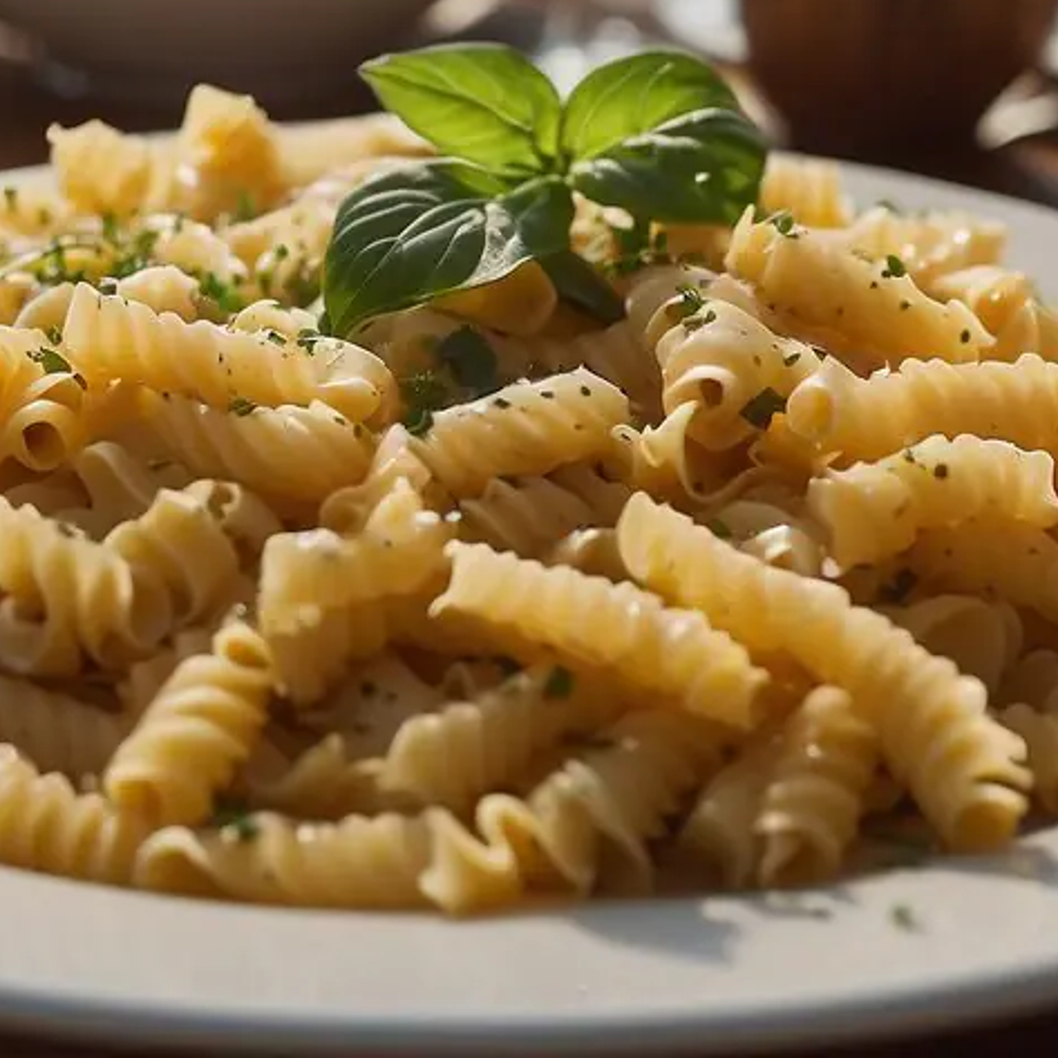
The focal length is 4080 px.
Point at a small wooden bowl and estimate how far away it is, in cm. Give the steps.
Location: (886, 34)
Edge pixels: (743, 19), (1041, 45)
Apparent size = √((1041 − 743)² + (45 − 19)²) = 299 px
Actual size ≈ 6.0 cm
Depth = focal length × actual size ÷ apparent size = 4080 × 6.0 ÷ 299 = 81.9 cm
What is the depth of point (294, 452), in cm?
59.0
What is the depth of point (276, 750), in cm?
57.4
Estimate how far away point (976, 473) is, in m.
0.58
